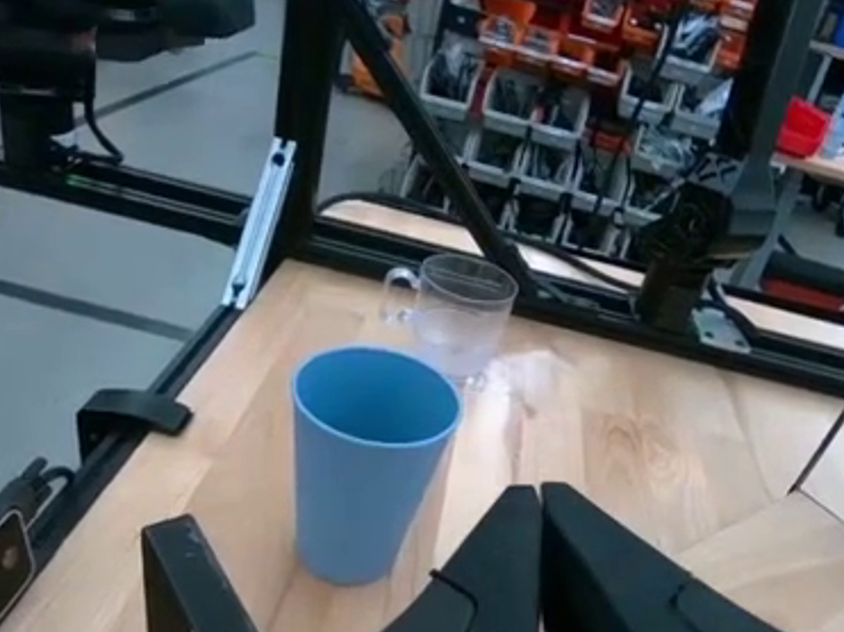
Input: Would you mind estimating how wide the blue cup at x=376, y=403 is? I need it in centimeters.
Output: 6.6 cm
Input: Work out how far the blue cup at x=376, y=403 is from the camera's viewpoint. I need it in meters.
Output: 0.392 m
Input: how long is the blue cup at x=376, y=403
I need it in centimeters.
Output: 11.9 cm
